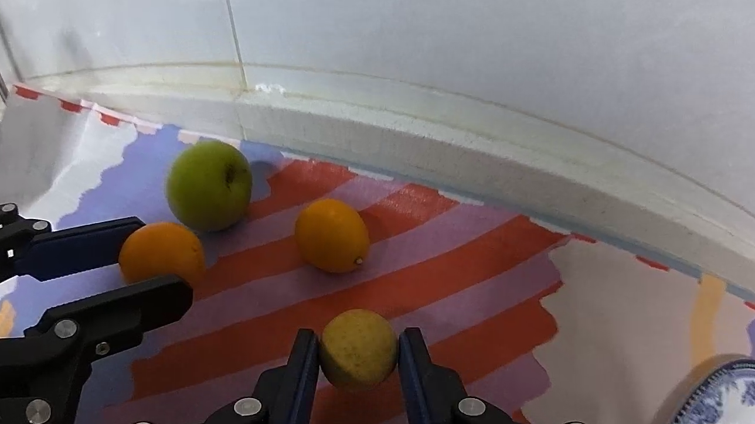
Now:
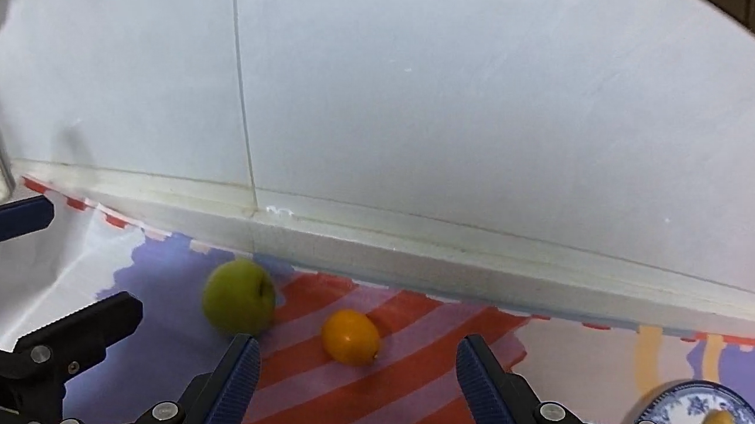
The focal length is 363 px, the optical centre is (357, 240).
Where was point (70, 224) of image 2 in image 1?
[65, 128]
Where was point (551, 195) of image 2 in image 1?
[604, 72]
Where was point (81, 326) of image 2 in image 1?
on the gripper
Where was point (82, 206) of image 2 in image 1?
[77, 108]
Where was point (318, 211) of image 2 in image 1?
[312, 86]
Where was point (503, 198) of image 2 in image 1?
[541, 70]
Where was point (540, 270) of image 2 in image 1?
[587, 174]
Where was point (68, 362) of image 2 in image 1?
on the gripper
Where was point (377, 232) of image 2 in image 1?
[381, 109]
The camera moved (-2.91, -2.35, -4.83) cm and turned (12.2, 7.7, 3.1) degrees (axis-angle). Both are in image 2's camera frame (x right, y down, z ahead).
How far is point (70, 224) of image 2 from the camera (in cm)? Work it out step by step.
In image 1: (65, 128)
Lens distortion: too large to triangulate
Estimated depth ≈ 26.2 cm
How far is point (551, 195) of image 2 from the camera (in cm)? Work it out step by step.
In image 1: (604, 72)
Lens distortion: too large to triangulate
Estimated depth ≈ 19.3 cm
